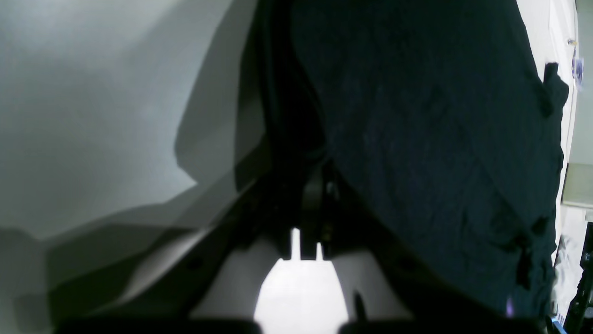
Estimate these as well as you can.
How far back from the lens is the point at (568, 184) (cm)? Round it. 57
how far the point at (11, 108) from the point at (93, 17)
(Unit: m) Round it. 0.04
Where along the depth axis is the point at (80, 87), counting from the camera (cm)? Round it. 8
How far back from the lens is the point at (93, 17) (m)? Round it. 0.08
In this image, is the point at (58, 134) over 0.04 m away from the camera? yes
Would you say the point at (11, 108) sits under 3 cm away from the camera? no
